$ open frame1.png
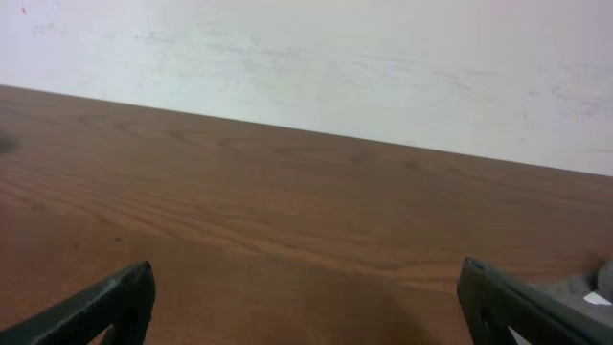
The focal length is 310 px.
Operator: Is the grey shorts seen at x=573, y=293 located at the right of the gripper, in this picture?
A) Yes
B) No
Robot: A
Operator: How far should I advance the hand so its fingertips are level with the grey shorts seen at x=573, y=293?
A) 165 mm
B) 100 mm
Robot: A
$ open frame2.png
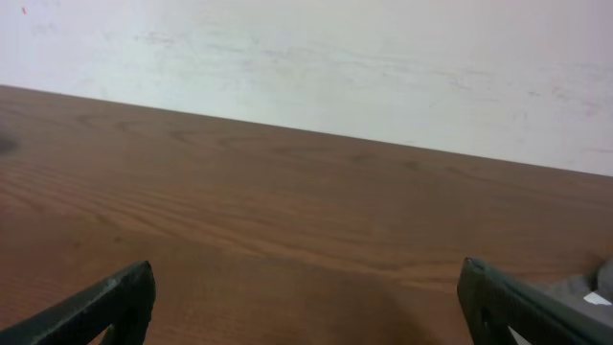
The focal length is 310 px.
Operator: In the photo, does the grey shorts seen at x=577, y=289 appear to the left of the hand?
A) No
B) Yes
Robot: A
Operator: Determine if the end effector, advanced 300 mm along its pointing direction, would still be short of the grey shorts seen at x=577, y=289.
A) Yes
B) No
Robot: B
